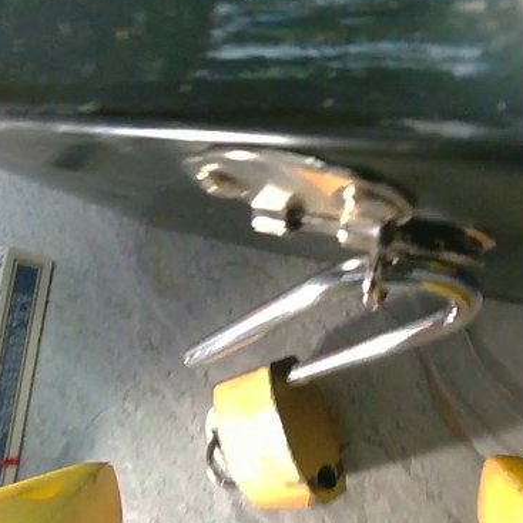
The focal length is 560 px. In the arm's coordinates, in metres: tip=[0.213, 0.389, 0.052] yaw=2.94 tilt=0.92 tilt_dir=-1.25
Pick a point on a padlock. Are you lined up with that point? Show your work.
Padlock: pixel (271, 436)
Where the gripper would land if lowered vertically: (382, 479)
Offset right in the picture ≈ -0.014 m
Offset up in the picture ≈ 0.009 m
Picture right, in the arm's axes = (cos(yaw), sin(yaw)) = (cos(2.94), sin(2.94)) = (-0.980, 0.200)
Picture up, in the arm's axes = (-sin(yaw), cos(yaw)) = (-0.200, -0.980)
Move = offset right * picture right + offset up * picture up = -0.014 * (-0.980, 0.200) + 0.009 * (-0.200, -0.980) = (0.012, -0.012) m
Target = tip + move = (0.213, 0.389) + (0.012, -0.012) = (0.225, 0.377) m
Distance to move = sqrt(0.012^2 + (-0.012)^2) = 0.017 m
Lined up (within 0.02 m)? 0.017 < 0.02, so yes
